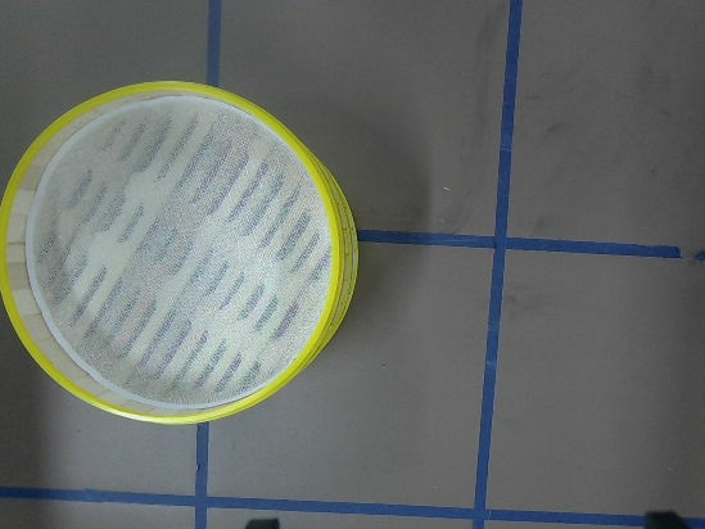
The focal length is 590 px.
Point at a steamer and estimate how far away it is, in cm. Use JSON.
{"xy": [174, 251], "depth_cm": 40.7}
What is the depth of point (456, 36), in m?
0.48
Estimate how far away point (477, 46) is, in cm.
47.7
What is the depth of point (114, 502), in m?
0.52
